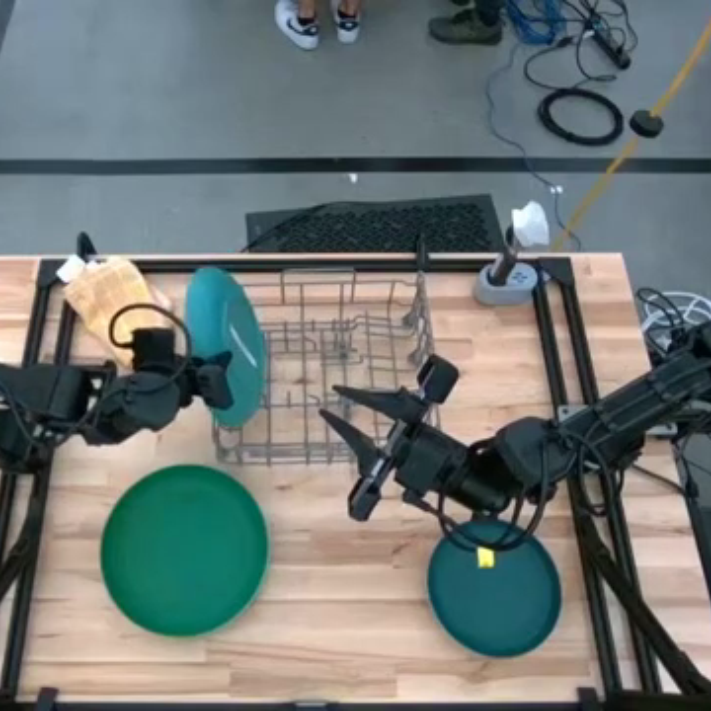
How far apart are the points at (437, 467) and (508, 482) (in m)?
0.08
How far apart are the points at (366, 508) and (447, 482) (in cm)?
8.4
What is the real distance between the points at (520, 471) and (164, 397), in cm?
37.9
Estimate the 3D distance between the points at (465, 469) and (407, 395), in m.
0.09
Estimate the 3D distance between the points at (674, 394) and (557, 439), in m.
0.15
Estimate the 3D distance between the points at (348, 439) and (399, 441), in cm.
5.2
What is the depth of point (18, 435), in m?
0.91
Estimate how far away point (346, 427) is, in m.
0.64
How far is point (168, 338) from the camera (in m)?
0.78
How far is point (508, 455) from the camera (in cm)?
57.5
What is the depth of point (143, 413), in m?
0.69
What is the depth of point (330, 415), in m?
0.64
